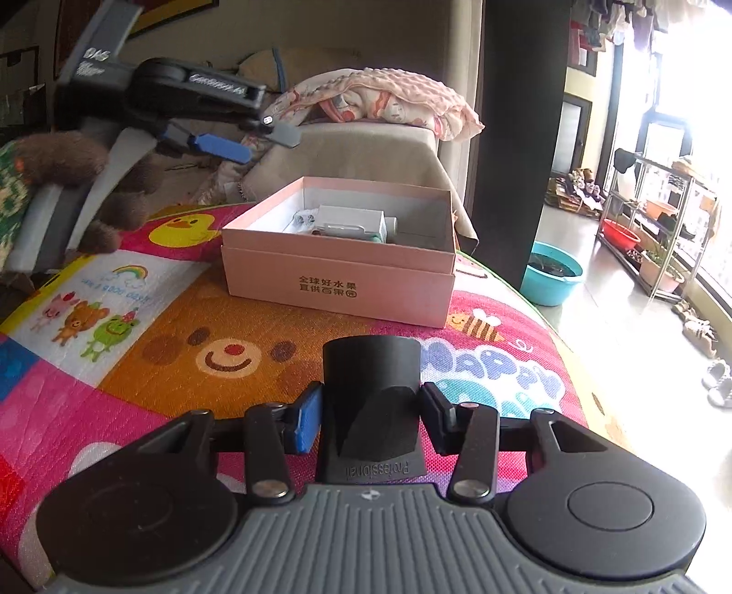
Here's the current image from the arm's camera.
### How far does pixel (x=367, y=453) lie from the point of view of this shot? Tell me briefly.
It's 11.5 cm away.

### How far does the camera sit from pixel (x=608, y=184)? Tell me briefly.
267.9 cm, roughly.

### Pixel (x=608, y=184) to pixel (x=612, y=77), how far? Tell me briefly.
About 122.0 cm apart.

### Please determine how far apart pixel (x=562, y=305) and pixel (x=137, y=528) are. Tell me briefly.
About 160.8 cm apart.

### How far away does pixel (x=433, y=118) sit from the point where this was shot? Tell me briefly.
The depth is 54.3 cm.

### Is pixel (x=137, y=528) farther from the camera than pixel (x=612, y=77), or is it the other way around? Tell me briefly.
pixel (x=612, y=77)

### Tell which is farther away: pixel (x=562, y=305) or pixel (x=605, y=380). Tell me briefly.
Pixel (x=562, y=305) is the more distant one.

